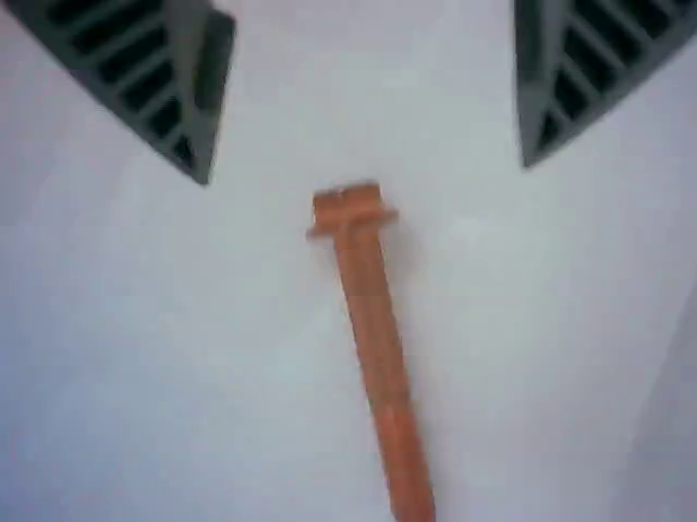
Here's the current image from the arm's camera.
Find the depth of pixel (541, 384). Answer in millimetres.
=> 235 millimetres, roughly.
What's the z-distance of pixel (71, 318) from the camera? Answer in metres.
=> That's 0.224 metres.
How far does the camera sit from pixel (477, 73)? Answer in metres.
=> Close to 0.230 metres.
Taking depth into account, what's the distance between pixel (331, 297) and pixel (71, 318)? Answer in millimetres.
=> It comes to 118 millimetres.
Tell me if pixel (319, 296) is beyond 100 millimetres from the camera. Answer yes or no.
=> Yes
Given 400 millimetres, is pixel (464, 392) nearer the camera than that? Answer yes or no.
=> Yes
